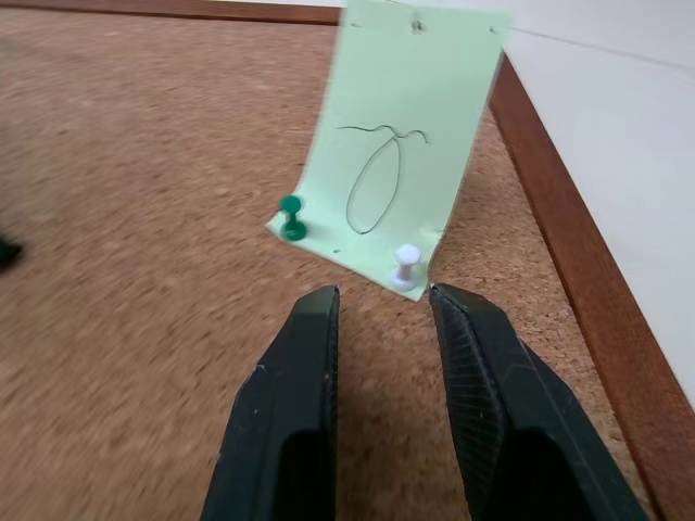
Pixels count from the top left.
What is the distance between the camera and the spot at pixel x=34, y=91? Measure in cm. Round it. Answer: 17cm.
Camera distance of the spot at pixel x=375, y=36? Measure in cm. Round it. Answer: 12cm.
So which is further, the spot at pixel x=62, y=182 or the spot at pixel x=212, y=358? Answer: The spot at pixel x=62, y=182.
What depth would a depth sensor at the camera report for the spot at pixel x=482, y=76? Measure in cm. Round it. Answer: 11cm.
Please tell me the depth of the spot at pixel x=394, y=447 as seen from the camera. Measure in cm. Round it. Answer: 9cm.
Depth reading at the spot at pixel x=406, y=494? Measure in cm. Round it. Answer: 9cm.
